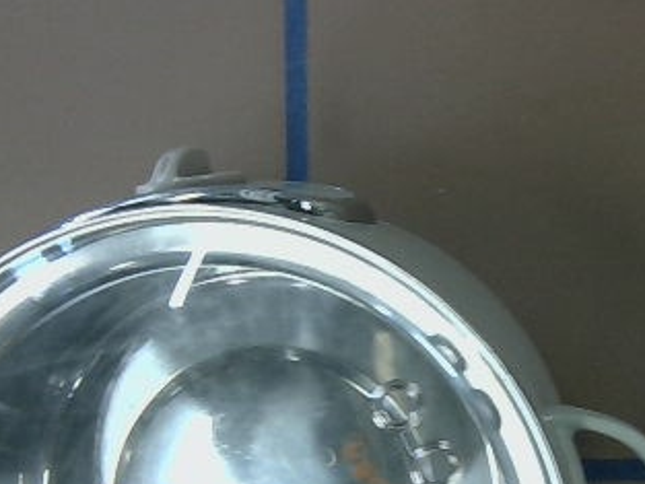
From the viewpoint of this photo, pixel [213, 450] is 13.8 inches away.
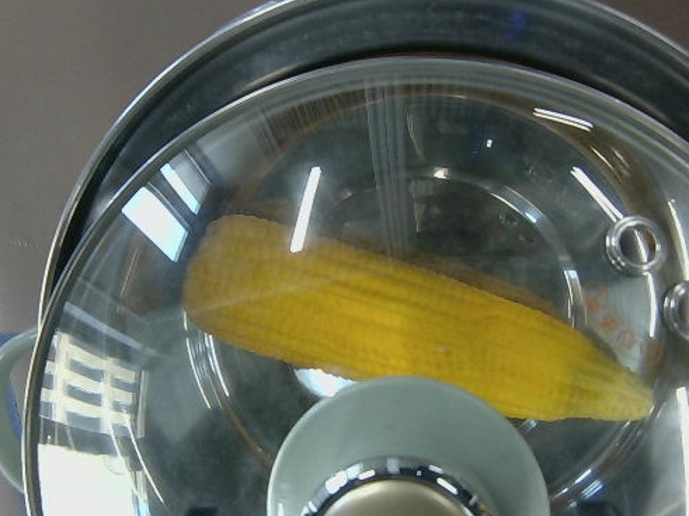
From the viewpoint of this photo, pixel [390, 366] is 8.4 inches away.
